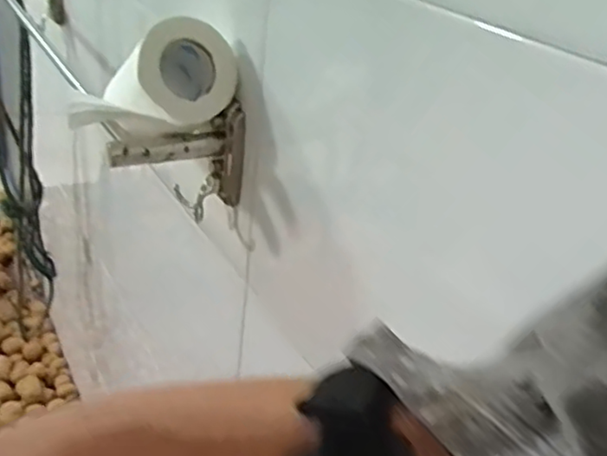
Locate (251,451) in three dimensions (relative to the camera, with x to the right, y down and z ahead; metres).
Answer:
(-0.016, 0.068, 0.210)

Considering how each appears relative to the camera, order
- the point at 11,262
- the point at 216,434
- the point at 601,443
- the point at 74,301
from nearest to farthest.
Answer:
1. the point at 601,443
2. the point at 216,434
3. the point at 74,301
4. the point at 11,262

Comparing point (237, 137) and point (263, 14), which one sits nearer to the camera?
point (263, 14)

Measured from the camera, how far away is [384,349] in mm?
232

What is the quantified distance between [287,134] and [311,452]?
1.003 ft

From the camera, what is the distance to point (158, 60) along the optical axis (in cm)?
45.3

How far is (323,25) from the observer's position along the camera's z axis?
449 millimetres

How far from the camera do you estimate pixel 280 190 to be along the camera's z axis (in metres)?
0.47

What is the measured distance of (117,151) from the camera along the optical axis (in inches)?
18.39

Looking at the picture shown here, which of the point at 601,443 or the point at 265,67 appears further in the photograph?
the point at 265,67

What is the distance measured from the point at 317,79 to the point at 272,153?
6.0 centimetres

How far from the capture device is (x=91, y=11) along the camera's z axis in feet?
2.56

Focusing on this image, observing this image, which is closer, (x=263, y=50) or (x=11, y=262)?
(x=263, y=50)

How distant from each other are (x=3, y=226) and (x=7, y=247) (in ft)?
0.18

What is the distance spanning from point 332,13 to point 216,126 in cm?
11.2

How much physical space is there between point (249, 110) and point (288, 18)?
0.237 ft

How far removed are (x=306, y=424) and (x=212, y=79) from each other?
0.31m

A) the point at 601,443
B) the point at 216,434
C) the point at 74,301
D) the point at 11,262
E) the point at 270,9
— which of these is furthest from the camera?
the point at 11,262

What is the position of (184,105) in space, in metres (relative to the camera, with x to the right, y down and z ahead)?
(-0.080, -0.082, 0.460)

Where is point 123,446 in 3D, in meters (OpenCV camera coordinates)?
(-0.057, 0.069, 0.217)

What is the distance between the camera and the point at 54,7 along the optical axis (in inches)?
31.67

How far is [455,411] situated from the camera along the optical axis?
20.7 centimetres

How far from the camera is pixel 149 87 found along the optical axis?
1.486 ft
